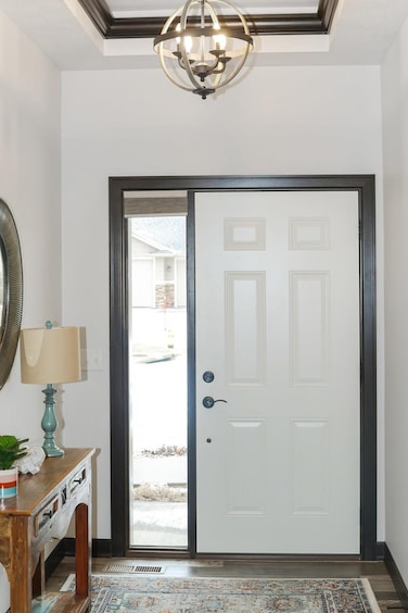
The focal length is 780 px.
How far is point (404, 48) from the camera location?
3722 mm

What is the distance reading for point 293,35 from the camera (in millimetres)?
4196

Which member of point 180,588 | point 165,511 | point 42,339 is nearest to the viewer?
point 42,339

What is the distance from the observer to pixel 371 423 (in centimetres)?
432

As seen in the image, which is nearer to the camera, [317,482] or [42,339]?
[42,339]

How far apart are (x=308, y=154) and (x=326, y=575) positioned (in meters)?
2.31

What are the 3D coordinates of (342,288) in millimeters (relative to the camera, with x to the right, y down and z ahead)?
(779, -98, 4413)

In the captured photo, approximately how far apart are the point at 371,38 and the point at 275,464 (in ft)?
7.51

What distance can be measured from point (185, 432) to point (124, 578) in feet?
3.00

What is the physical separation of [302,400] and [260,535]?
81 centimetres

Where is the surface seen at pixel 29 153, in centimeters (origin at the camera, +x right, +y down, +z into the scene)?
(-86, -75, 392)

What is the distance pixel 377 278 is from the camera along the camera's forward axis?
172 inches

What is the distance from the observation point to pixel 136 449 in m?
4.55

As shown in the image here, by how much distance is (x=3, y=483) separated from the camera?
2705 mm

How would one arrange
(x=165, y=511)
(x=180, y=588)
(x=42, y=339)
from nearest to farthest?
(x=42, y=339)
(x=180, y=588)
(x=165, y=511)

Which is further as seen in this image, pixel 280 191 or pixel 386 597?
pixel 280 191

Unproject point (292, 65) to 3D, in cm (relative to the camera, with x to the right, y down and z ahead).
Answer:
(49, -132, 443)

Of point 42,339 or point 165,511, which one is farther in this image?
point 165,511

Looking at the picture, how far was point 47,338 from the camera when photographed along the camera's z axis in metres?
3.29

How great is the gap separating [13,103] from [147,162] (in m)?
1.00

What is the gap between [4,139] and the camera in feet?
11.6

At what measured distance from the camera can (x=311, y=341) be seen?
440 centimetres

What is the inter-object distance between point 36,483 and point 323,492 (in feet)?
6.53
